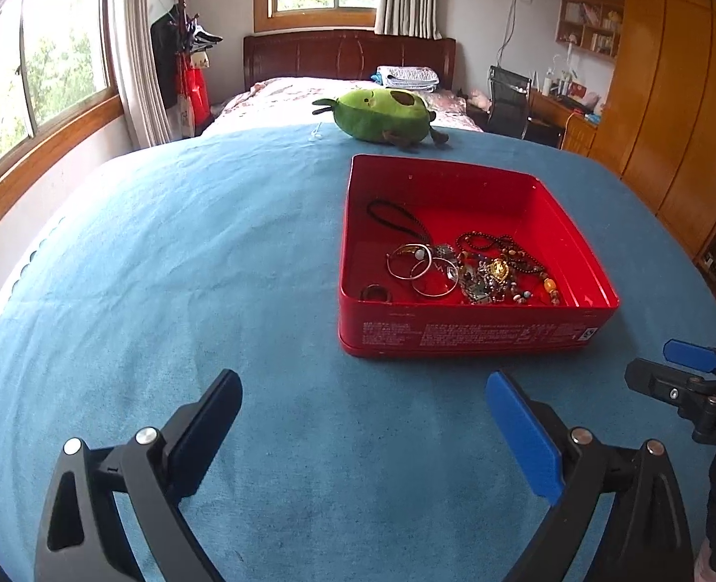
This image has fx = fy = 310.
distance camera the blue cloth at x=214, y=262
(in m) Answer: 0.310 meters
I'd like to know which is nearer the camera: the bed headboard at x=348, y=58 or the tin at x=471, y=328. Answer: The tin
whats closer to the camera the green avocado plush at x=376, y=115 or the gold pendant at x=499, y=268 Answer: The gold pendant
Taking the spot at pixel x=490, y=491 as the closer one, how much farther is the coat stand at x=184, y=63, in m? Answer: 1.266 meters
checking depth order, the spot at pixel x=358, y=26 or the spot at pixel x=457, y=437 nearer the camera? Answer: The spot at pixel x=457, y=437
